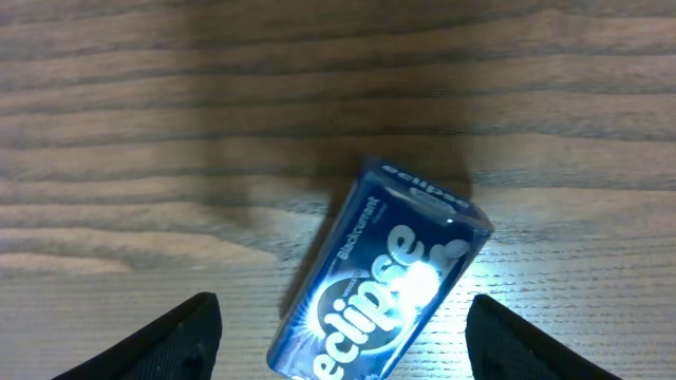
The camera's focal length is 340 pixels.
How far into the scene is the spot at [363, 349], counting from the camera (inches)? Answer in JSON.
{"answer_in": 4.2}
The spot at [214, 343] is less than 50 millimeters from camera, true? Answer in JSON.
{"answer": false}
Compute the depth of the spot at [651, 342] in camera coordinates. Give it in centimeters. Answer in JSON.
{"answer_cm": 12.1}
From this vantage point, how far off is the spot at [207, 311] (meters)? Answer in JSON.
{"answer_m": 0.089}
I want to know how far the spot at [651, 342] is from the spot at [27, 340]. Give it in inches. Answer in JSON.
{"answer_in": 9.9}
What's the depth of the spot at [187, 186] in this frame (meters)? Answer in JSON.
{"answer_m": 0.119}
